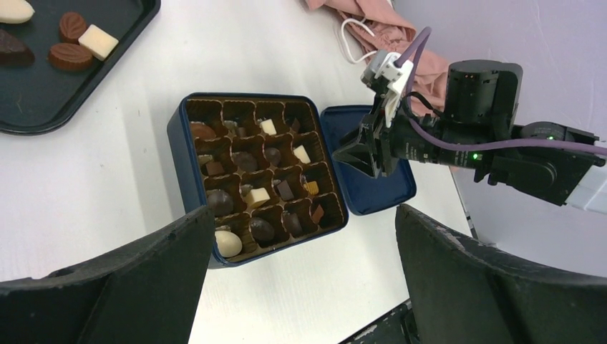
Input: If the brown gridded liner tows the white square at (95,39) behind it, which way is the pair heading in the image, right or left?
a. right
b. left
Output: a
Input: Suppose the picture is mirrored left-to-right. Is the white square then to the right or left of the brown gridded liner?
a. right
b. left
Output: a
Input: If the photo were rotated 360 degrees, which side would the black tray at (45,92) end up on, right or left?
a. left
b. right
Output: a
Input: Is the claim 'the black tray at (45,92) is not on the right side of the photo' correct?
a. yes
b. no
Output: a
